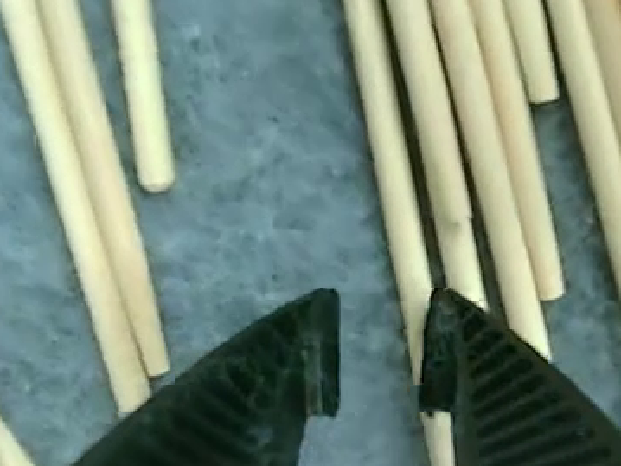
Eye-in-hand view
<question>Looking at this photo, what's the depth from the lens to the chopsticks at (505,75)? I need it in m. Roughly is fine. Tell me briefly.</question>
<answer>About 0.12m from the camera.</answer>
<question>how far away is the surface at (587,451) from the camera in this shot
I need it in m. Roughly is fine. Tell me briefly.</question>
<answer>Approximately 0.09m.</answer>
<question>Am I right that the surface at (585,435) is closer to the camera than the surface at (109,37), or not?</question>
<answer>Yes</answer>
